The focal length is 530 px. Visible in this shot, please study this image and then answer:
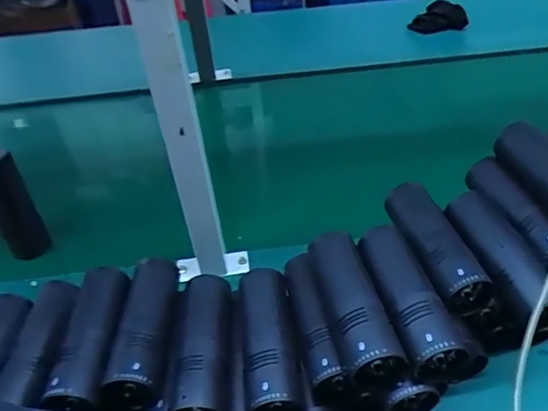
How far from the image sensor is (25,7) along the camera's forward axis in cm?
238.6

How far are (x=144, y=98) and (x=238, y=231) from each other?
42.0cm

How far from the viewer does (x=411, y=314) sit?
485 millimetres

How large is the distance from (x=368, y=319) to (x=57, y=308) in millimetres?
390

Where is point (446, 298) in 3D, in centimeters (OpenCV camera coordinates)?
(16.8, 9.0, 50.7)

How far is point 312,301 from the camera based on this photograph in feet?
1.810

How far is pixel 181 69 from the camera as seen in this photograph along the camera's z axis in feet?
1.623

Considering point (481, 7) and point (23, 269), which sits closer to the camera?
point (23, 269)

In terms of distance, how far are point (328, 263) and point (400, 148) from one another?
440mm

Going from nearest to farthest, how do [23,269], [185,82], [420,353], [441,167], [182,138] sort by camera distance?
[420,353] → [185,82] → [182,138] → [23,269] → [441,167]

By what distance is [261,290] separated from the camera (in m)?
0.604

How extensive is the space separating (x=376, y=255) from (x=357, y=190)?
0.356 meters

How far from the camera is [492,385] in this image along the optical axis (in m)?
0.581

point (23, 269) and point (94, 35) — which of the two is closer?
point (23, 269)

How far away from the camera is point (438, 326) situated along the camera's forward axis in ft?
1.570

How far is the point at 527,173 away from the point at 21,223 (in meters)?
0.675

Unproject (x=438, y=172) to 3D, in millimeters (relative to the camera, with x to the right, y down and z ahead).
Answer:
(312, -62, 983)

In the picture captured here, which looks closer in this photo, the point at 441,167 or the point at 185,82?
the point at 185,82

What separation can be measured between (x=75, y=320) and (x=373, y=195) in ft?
1.751

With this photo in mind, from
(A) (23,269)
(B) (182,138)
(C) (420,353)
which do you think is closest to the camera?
(C) (420,353)

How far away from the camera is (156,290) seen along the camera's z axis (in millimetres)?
592

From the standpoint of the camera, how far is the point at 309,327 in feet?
1.761

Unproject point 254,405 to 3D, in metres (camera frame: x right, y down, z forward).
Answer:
(-0.018, 0.187, 0.491)
